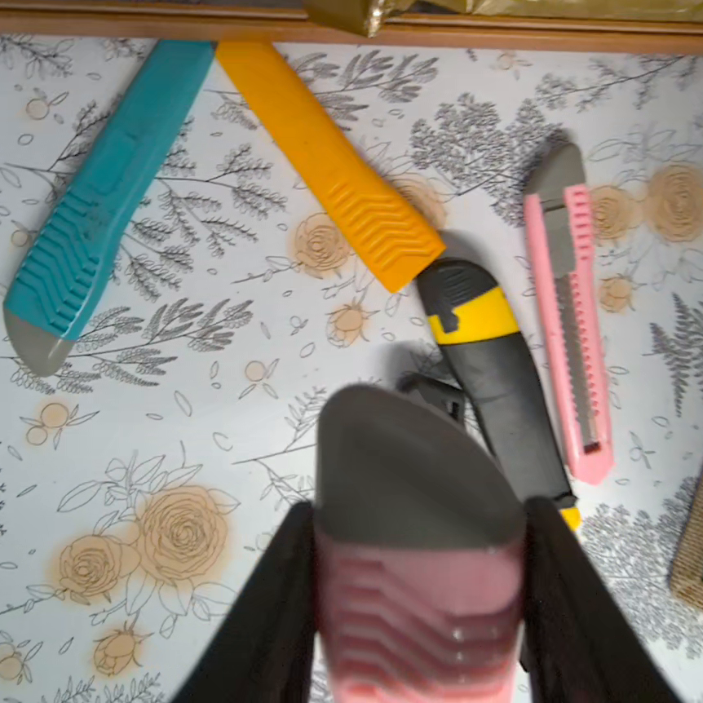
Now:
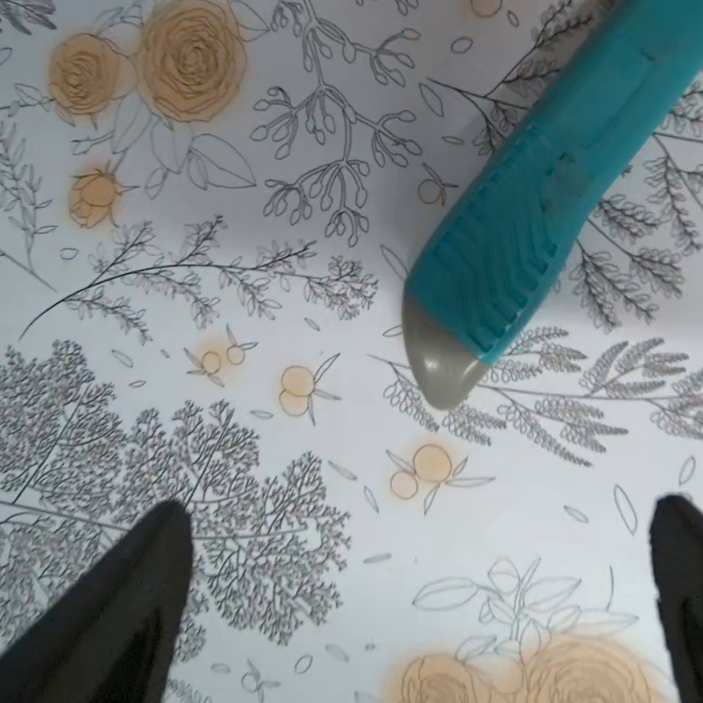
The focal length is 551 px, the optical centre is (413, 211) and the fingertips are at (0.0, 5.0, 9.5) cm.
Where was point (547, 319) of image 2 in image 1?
[114, 302]
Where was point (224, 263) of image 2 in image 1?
out of view
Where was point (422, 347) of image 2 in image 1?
[23, 341]
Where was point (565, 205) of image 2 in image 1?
[98, 231]
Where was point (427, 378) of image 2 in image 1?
[31, 361]
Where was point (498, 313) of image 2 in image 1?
[68, 306]
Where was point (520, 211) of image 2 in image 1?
[69, 241]
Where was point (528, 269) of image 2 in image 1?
[82, 275]
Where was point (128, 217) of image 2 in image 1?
out of view
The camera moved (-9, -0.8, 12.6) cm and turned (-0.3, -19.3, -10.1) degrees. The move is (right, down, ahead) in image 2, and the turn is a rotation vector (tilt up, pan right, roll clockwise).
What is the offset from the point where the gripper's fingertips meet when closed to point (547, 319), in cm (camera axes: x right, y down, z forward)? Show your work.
In image 1: (114, 302)
Lens distortion: small
Without the rotation = (114, 302) rotated by (0.3, 19.3, 10.1) degrees = (314, 256)
Shift in x = 314 - 547 = -233 px
Pixels from centre = 314 - 413 = -99 px
Depth = (focal length * move right - pixels from centre * move ahead) / shift = (551 * (-9) - (-99) * 12.6) / (-233) = (-4959 - (-1247.4)) / (-233) = -3711.6 / (-233) = 15.9 cm
Right of the camera ~ 3.9 cm
Down from the camera ~ 2.9 cm
From the fingertips = (right, down, depth) - fingertips = (3.9, 2.9, 15.9) - (0.0, 5.0, 9.5) = (3.9, -2.1, 6.4) cm
Would closing now pinch that exact spot? no
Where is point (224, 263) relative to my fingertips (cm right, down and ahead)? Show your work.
In image 1: out of view, so can't triangulate
Estimated depth ~ 17.9 cm
Right of the camera = (x - centre x) * depth / focal length = (224 - 413) * 17.9 / 551 = -6.1 cm
Down from the camera = (y - centre y) * depth / focal length = (263 - 211) * 17.9 / 551 = 1.7 cm
From the fingertips = (right, down, depth) - fingertips = (-6.1, 1.7, 17.9) - (0.0, 5.0, 9.5) = (-6.1, -3.3, 8.4) cm
Would closing now pinch that exact spot? no
